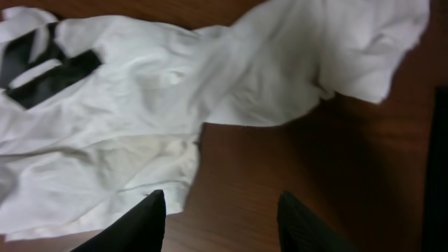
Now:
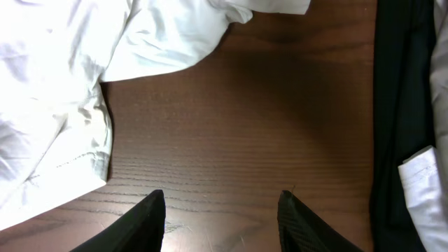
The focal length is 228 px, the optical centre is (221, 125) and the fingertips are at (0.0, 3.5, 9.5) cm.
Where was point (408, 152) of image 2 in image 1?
out of view
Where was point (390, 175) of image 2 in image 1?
out of view
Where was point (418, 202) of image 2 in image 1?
out of view
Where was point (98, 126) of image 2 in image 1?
[189, 158]
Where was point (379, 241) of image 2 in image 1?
out of view
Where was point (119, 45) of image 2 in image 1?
[226, 96]
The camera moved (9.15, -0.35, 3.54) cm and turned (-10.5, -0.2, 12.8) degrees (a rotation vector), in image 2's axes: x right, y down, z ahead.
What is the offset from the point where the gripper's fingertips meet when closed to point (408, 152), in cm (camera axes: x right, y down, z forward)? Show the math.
In image 1: out of view, so can't triangulate
Depth by eye: about 22.9 cm
Right of the camera: about 19.0 cm
Down from the camera: about 2.8 cm
Offset = (right, down, depth) - fingertips = (19.0, 2.8, 22.9) - (0.0, 3.5, 9.5) = (19.0, -0.7, 13.4) cm
Is that point where the fingertips would close? no
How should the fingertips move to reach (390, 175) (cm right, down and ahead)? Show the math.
In image 1: out of view, so can't triangulate
Depth by eye: about 23.6 cm
Right of the camera: about 17.7 cm
Down from the camera: about 5.3 cm
Offset = (right, down, depth) - fingertips = (17.7, 5.3, 23.6) - (0.0, 3.5, 9.5) = (17.7, 1.8, 14.1) cm
Is that point where the fingertips would close? no
